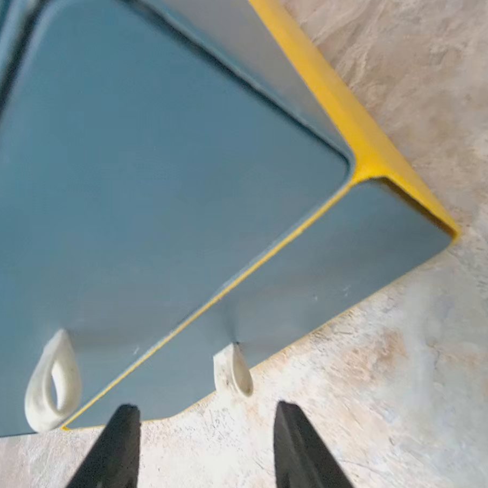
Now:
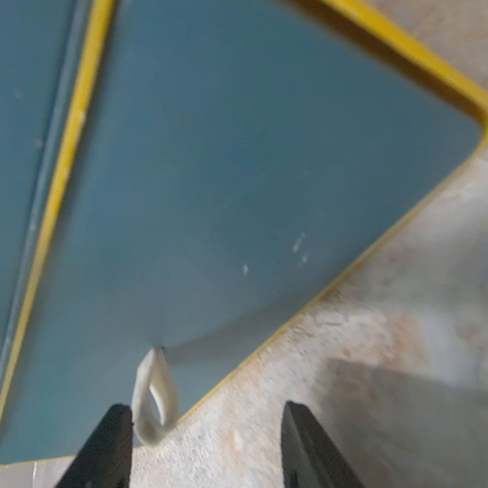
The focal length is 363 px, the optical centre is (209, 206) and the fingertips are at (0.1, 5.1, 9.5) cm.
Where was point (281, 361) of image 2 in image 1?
[304, 355]
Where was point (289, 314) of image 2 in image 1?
[314, 326]
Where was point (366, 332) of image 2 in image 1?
[370, 339]
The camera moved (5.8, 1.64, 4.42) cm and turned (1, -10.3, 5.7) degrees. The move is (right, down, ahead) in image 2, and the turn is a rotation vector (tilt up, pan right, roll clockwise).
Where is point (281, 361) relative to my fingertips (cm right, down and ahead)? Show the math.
Same point in image 1: (304, 355)
Lens distortion: small
Without the rotation = (304, 355) rotated by (-1, 10.3, -5.7) degrees = (395, 359)
Shift in x = 395 - 281 = 114 px
Pixels from centre = 395 - 209 = 186 px
Depth = (focal length * move right - pixels from centre * move ahead) / shift = (363 * 5.8 - 186 * 4.42) / 114 = (2105.4 - 822.12) / 114 = 1283.28 / 114 = 11.3 cm
Right of the camera ~ 2.3 cm
Down from the camera ~ 4.5 cm
From the fingertips = (right, down, depth) - fingertips = (2.3, 4.5, 11.3) - (0.1, 5.1, 9.5) = (2.2, -0.6, 1.8) cm
Is that point where the fingertips would close? no
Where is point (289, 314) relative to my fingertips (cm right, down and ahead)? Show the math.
Same point in image 1: (314, 326)
Lens distortion: small
Without the rotation = (314, 326) rotated by (-1, 10.3, -5.7) degrees = (403, 327)
Shift in x = 403 - 289 = 114 px
Pixels from centre = 403 - 209 = 194 px
Depth = (focal length * move right - pixels from centre * move ahead) / shift = (363 * 5.8 - 194 * 4.42) / 114 = (2105.4 - 857.48) / 114 = 1247.92 / 114 = 10.9 cm
Right of the camera ~ 2.4 cm
Down from the camera ~ 3.1 cm
From the fingertips = (right, down, depth) - fingertips = (2.4, 3.1, 10.9) - (0.1, 5.1, 9.5) = (2.3, -2.0, 1.4) cm
Is that point where the fingertips would close? no
